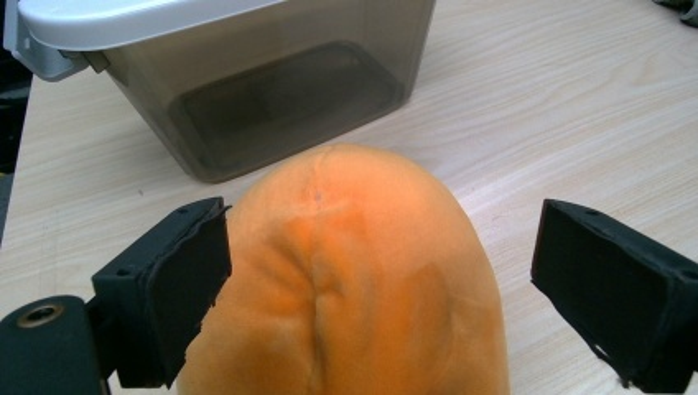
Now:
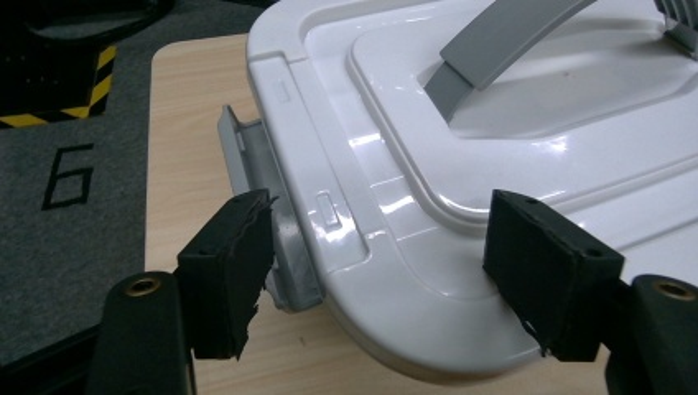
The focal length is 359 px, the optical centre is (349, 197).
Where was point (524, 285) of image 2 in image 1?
on the gripper
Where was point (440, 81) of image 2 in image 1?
out of view
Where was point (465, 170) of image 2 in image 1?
out of view
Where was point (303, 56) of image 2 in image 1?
out of view
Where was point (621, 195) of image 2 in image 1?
out of view
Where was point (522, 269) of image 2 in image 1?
on the gripper
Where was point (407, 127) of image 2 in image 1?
out of view
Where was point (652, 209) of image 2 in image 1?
out of view
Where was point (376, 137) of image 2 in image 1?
out of view
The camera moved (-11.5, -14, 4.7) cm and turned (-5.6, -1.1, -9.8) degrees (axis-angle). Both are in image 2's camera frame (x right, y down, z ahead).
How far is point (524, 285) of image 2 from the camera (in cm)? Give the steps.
Same point in image 1: it moves with the camera, so can't triangulate
Depth by eye ≈ 8.2 cm
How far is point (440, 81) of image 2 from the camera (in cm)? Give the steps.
Same point in image 1: out of view, so can't triangulate
Depth by eye ≈ 16.0 cm
